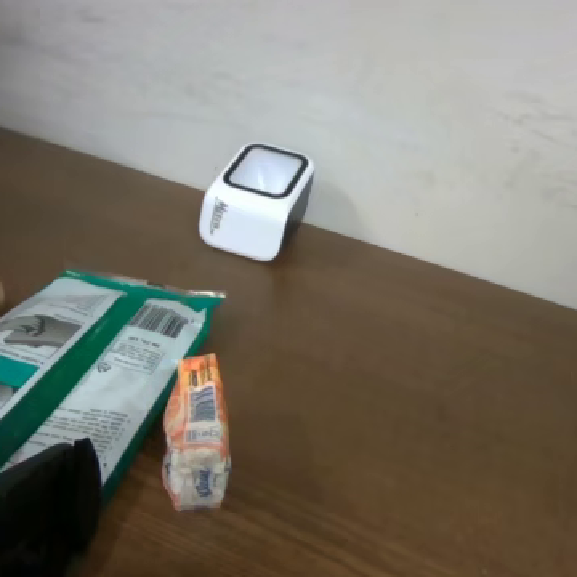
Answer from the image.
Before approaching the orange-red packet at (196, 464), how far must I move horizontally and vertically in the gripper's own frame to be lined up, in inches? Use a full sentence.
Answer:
To line the gripper up with the orange-red packet at (196, 464) in its own frame, it should move 2.9in left and 4.6in down.
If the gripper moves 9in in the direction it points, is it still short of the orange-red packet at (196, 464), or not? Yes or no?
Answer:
no
